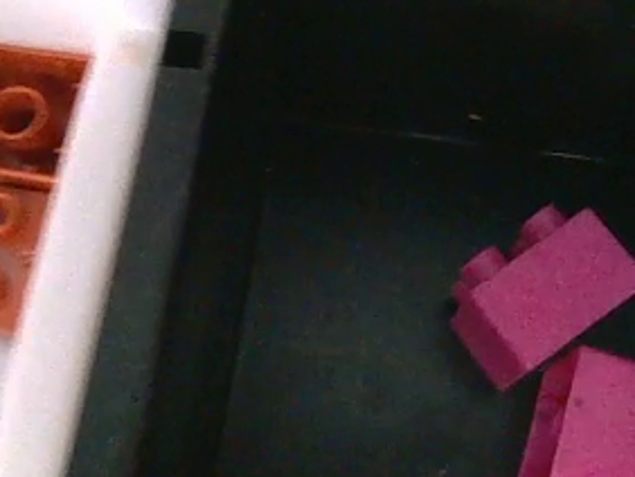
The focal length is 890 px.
Q: If you swept your eyes down from the top edge of the picture, which of the magenta brick located at (528,304) or the pink brick located at (622,417) would you come to first? Answer in JSON.
A: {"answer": "the magenta brick"}
Q: To remove the magenta brick located at (528,304) from the shot by discarding one half, left or right, which half goes? Answer in JSON.
A: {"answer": "right"}
